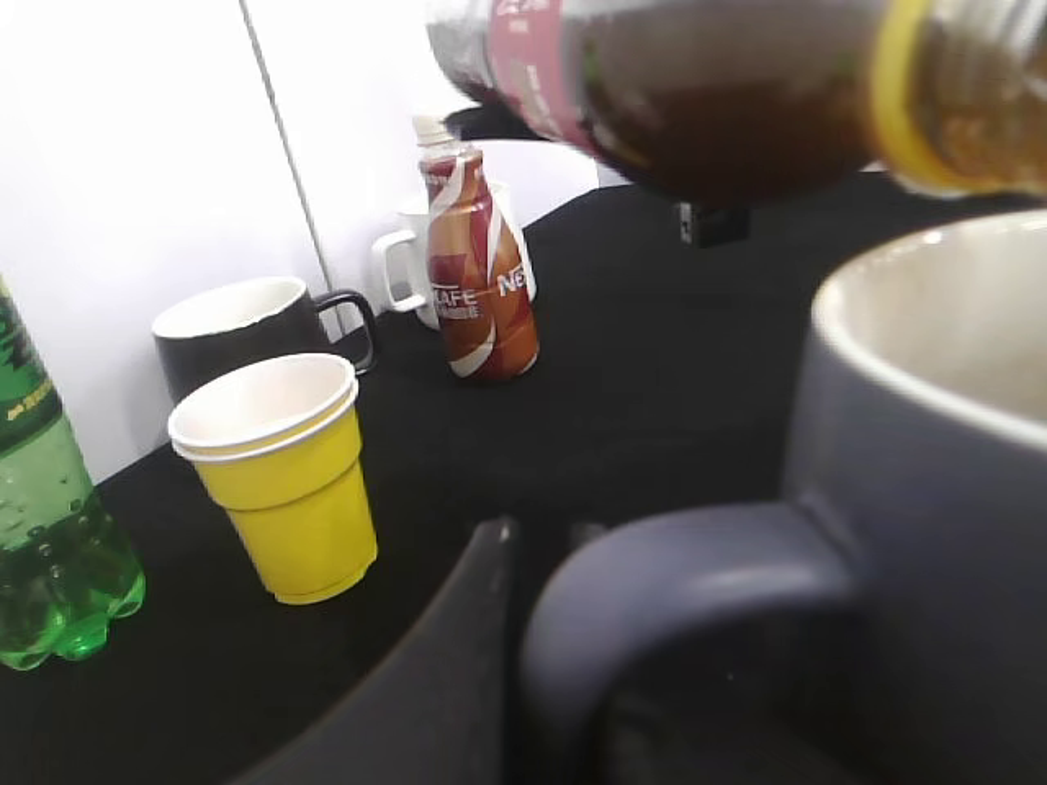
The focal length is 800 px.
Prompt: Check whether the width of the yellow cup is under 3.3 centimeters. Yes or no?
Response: no

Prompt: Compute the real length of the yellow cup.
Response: about 10.1 centimeters

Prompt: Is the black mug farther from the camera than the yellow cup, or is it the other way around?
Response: the black mug

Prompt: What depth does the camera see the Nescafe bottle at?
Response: about 45.7 centimeters

